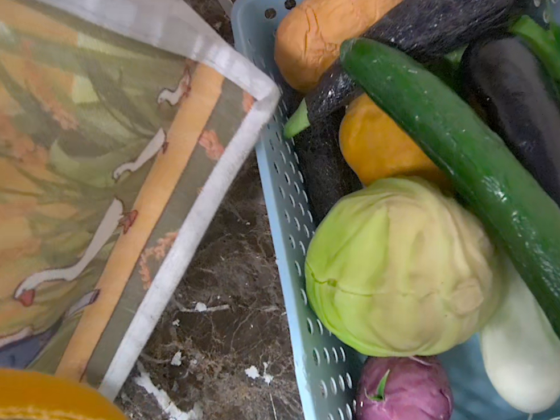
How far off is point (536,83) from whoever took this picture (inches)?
roughly 7.0 in

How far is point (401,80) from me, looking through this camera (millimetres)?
roughly 187 mm

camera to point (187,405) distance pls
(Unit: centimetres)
roughly 28.3 cm

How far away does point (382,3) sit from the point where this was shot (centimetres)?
roughly 23.8 cm

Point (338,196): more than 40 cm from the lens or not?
no

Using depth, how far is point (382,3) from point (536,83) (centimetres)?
roughly 10.6 cm

